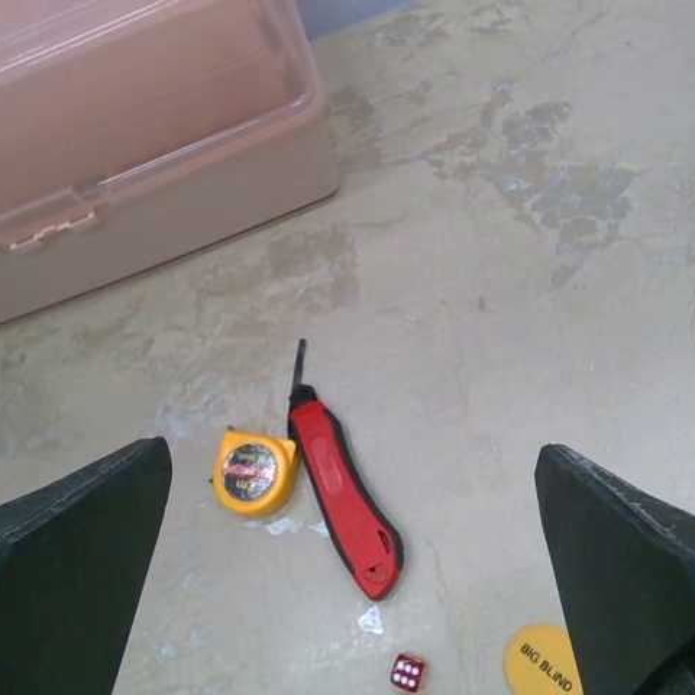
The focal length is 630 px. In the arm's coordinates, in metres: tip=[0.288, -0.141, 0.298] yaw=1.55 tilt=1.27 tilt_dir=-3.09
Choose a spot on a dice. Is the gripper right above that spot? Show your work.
Dice: pixel (411, 666)
Going straight down, the gripper lands at: (466, 567)
Error right in the image ≈ -0.035 m
Error up in the image ≈ -0.058 m
Image right, in the arm's axes = (cos(yaw), sin(yaw)) = (cos(1.55), sin(1.55)) = (0.021, 1.000)
Image up, in the arm's axes = (-sin(yaw), cos(yaw)) = (-1.000, 0.021)
Move = error right × image right + error up × image up = -0.035 × (0.021, 1.000) + (-0.058) × (-1.000, 0.021) = (0.057, -0.036) m
Goal = tip + move = (0.288, -0.141) + (0.057, -0.036) = (0.345, -0.177) m
Distance to move = √(0.057² + (-0.036)²) = 0.067 m
Lined up (within 0.02 m)? 0.067 ≥ 0.02, so no
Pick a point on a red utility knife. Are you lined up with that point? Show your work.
Red utility knife: pixel (364, 535)
Going straight down, the gripper lands at: (466, 567)
Error right in the image ≈ -0.063 m
Error up in the image ≈ 0.019 m
Image right, in the arm's axes = (cos(yaw), sin(yaw)) = (cos(1.55), sin(1.55)) = (0.021, 1.000)
Image up, in the arm's axes = (-sin(yaw), cos(yaw)) = (-1.000, 0.021)
Move = error right × image right + error up × image up = -0.063 × (0.021, 1.000) + 0.019 × (-1.000, 0.021) = (-0.020, -0.063) m
Goal = tip + move = (0.288, -0.141) + (-0.020, -0.063) = (0.268, -0.204) m
Distance to move = √((-0.020)² + (-0.063)²) = 0.066 m
Lined up (within 0.02 m)? 0.066 ≥ 0.02, so no
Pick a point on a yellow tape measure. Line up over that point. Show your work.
Yellow tape measure: pixel (258, 459)
Going straight down, the gripper lands at: (466, 567)
Error right in the image ≈ -0.140 m
Error up in the image ≈ 0.071 m
Image right, in the arm's axes = (cos(yaw), sin(yaw)) = (cos(1.55), sin(1.55)) = (0.021, 1.000)
Image up, in the arm's axes = (-sin(yaw), cos(yaw)) = (-1.000, 0.021)
Move = error right × image right + error up × image up = -0.140 × (0.021, 1.000) + 0.071 × (-1.000, 0.021) = (-0.074, -0.139) m
Goal = tip + move = (0.288, -0.141) + (-0.074, -0.139) = (0.214, -0.280) m
Distance to move = √((-0.074)² + (-0.139)²) = 0.157 m
Lined up to begin with (within 0.02 m)? 0.157 ≥ 0.02, so no
